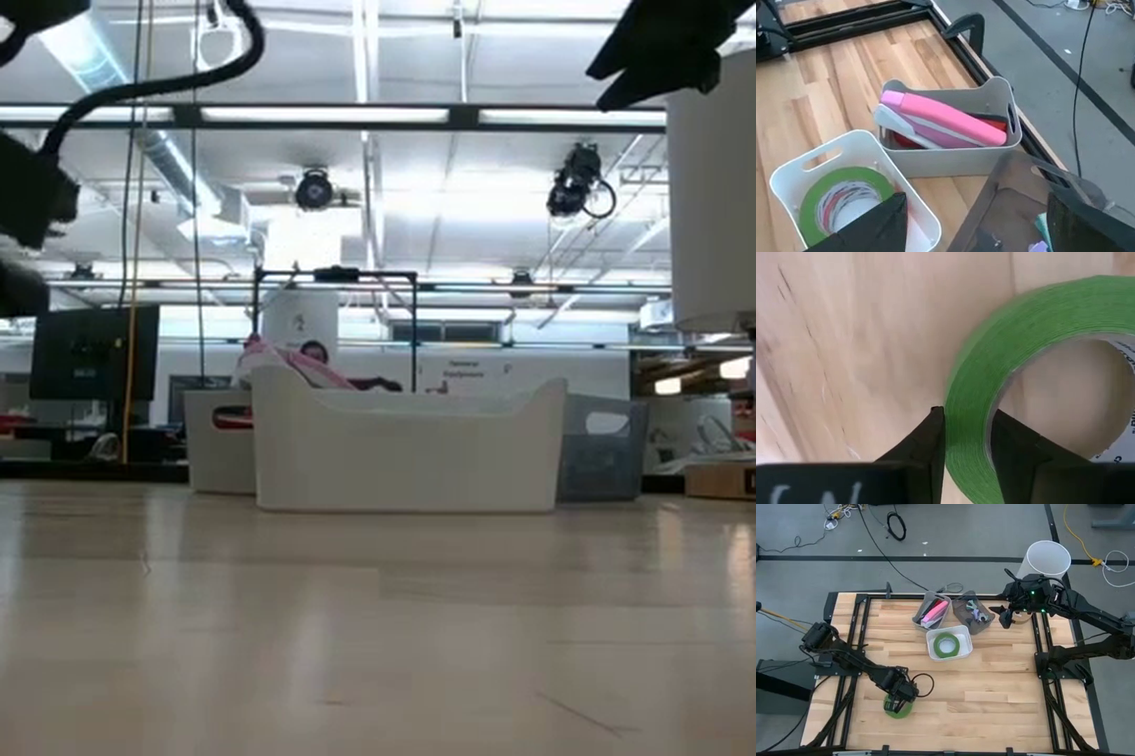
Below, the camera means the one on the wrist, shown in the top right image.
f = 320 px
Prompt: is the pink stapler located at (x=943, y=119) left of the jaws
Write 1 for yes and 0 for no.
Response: 1

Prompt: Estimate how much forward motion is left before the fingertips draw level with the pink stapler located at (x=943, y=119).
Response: Approx. 31.1 cm.

